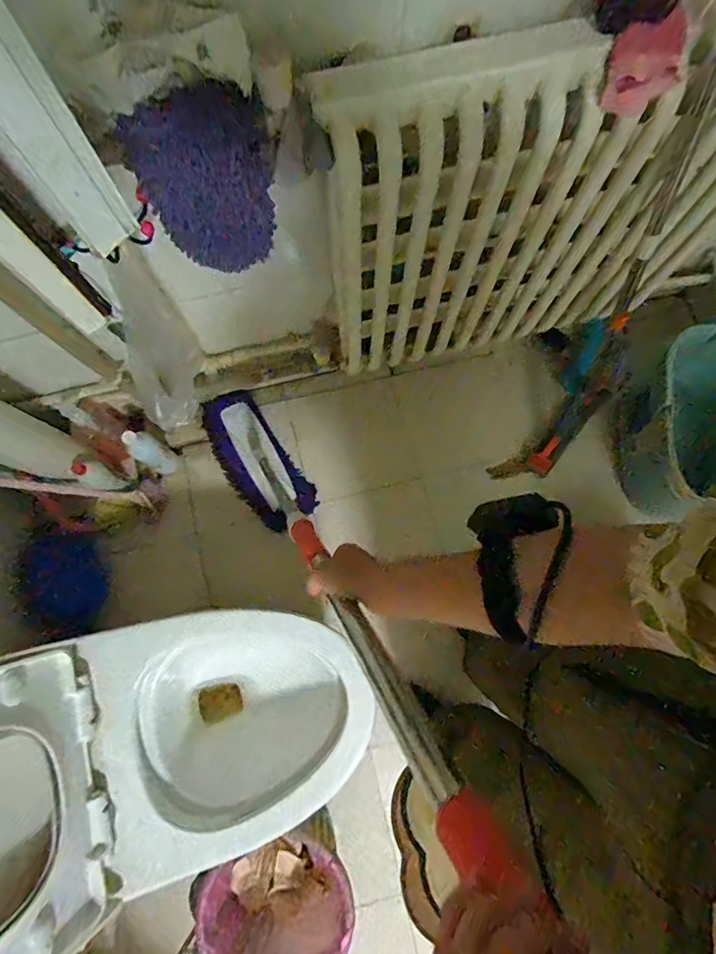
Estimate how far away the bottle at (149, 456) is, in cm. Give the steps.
Edges: (123, 433), (175, 471)
True size ≈ 16.1 cm
Apparent size = √((175 - 123)² + (471 - 433)²) = 64 px
Focal length ≈ 470 px
Depth = focal length · true size / apparent size = 470 · 16.1 / 64 = 118.2 cm
